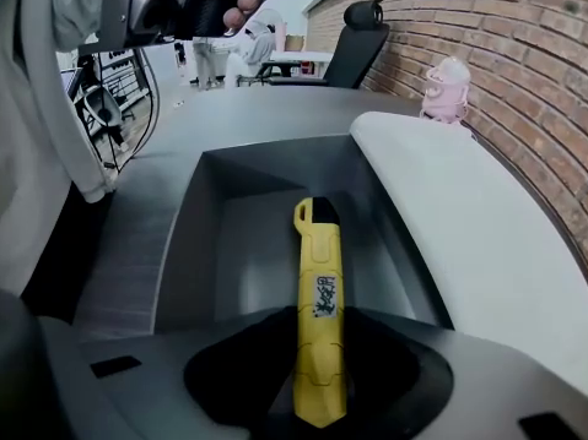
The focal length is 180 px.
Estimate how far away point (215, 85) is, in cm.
276.5
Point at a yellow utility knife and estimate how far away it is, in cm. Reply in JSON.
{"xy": [319, 371], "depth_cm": 8.7}
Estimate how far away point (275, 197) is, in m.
0.174
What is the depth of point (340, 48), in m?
0.873
